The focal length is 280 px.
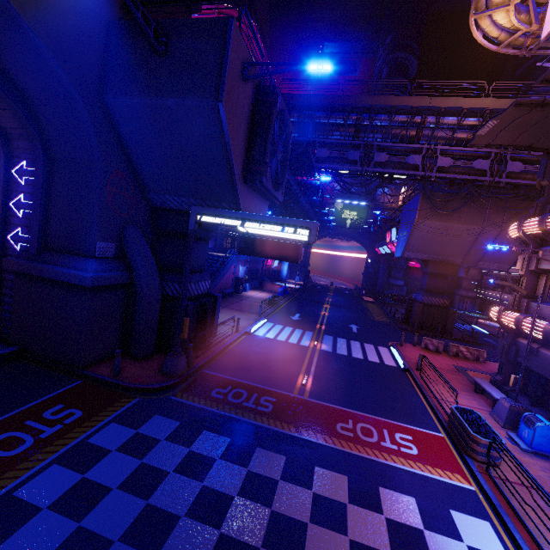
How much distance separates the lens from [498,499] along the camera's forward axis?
776 centimetres

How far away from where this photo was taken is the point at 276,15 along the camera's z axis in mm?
61406

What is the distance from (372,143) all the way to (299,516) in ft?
83.2

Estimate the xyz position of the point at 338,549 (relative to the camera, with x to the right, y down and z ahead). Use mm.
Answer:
(1366, 5936, 5945)

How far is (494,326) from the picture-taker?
38.8 m

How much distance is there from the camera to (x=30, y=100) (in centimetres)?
1029

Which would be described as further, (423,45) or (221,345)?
(423,45)

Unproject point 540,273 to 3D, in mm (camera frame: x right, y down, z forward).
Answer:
(13286, -65, 13781)

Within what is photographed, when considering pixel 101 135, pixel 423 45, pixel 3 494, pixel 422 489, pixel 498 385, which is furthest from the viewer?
pixel 423 45

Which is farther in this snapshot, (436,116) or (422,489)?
(436,116)

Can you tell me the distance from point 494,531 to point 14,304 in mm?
18196

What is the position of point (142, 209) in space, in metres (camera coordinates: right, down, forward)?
(-6.52, -3.23, 13.51)

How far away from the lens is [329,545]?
6.01 metres

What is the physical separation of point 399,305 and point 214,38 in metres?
45.2

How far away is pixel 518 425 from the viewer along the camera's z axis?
434 inches

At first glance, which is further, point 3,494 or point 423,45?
point 423,45

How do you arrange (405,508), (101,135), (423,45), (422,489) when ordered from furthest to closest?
(423,45), (101,135), (422,489), (405,508)

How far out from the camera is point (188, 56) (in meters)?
9.53

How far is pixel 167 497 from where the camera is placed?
6531mm

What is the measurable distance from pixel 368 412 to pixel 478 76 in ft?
283

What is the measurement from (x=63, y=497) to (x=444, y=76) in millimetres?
91861

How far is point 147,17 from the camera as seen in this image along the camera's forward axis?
884 centimetres

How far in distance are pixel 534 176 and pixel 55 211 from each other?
103ft
